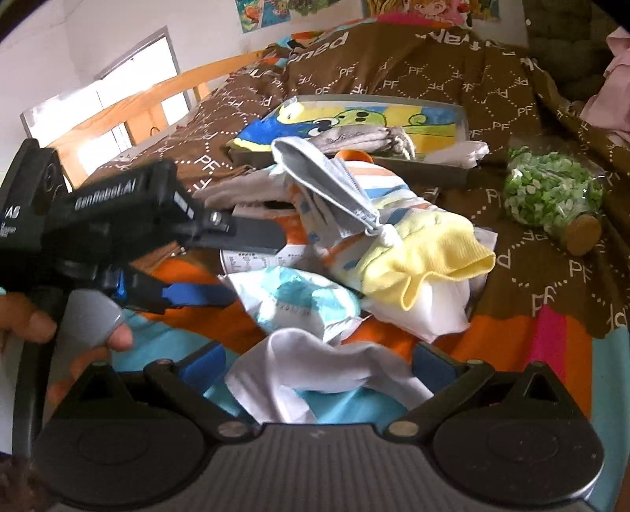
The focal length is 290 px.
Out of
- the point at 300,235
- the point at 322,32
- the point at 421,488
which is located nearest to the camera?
the point at 421,488

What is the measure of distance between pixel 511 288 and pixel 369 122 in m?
0.403

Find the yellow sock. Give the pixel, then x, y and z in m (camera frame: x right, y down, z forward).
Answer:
(425, 256), at (0.074, -0.012, 0.194)

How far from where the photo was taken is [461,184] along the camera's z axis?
1.007ft

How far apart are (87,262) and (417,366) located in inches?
6.83

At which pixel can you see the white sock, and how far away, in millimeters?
(315, 370), 151 millimeters

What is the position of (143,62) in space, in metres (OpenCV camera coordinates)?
(-1.073, -1.287, 1.186)

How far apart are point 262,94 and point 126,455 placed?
730 mm

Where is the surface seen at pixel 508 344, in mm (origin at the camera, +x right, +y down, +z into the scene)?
(131, 49, 166)

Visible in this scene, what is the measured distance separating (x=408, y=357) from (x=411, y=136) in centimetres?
37.9

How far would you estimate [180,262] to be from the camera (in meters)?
0.267

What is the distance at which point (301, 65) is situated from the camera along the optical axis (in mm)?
599

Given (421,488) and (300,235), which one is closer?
(421,488)

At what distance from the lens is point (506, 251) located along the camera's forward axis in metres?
0.231

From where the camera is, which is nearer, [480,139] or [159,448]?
[159,448]

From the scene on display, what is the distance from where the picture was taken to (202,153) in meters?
0.400

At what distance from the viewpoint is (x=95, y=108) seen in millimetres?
1386

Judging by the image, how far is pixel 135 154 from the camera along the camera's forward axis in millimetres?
448

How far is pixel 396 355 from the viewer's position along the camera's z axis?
0.144 m
